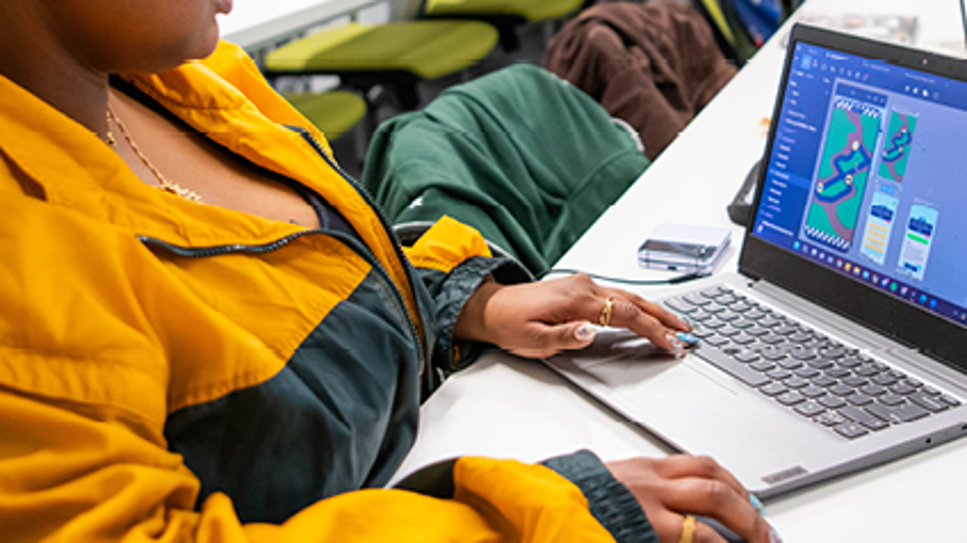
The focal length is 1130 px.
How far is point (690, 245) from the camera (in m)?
1.31
